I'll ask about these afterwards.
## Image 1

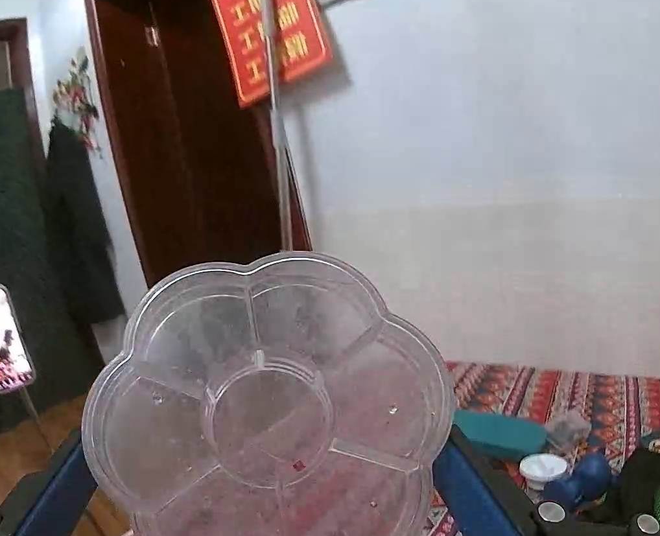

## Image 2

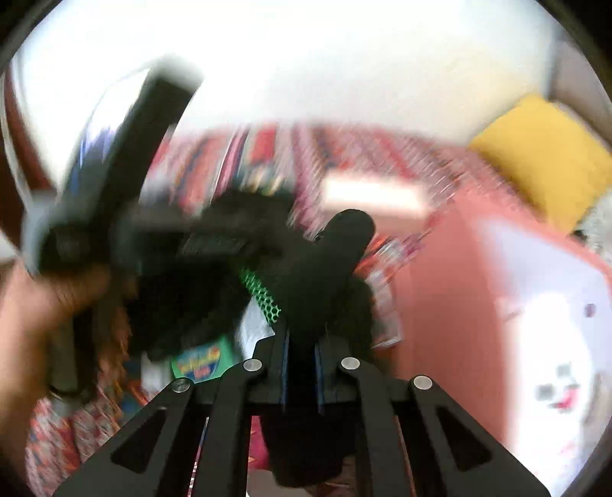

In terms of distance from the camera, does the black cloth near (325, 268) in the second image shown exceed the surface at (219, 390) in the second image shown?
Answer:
Yes
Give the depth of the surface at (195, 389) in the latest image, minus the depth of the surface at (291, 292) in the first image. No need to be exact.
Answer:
-36 mm
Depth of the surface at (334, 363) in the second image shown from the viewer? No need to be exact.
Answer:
About 78 mm
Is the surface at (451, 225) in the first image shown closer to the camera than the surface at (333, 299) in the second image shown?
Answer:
No
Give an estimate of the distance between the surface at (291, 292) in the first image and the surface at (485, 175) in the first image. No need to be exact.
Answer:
About 724 mm
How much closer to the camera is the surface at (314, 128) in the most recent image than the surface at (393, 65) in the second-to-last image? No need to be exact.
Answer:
356 mm
